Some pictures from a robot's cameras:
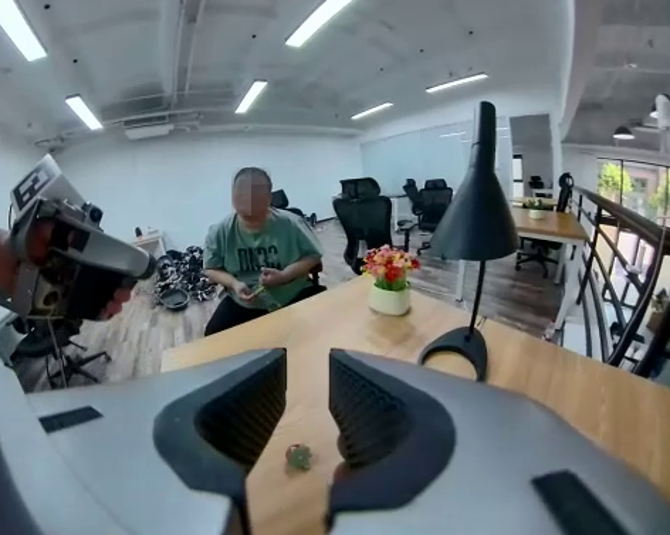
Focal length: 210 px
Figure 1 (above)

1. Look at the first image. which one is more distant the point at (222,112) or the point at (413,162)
point at (413,162)
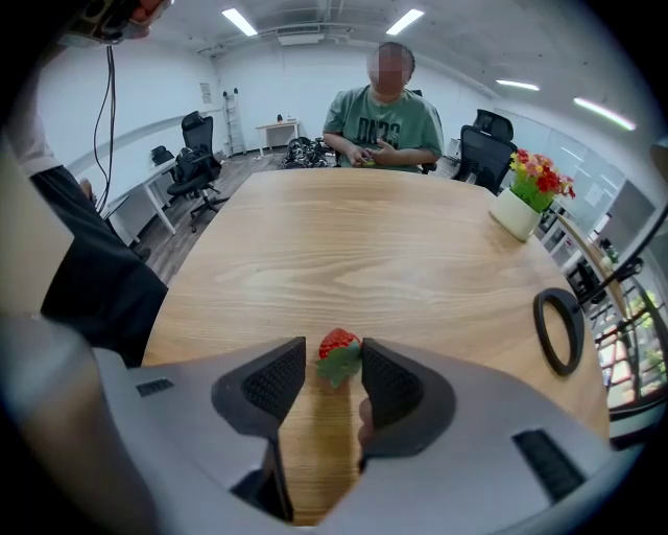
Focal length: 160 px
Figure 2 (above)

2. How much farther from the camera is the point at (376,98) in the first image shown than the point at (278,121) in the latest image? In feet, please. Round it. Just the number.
5
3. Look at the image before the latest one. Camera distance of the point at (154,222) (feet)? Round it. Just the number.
11
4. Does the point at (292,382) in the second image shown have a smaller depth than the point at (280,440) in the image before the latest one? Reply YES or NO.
YES
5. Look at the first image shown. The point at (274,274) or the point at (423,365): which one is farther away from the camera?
point at (274,274)
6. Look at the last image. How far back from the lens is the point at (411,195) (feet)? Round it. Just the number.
1
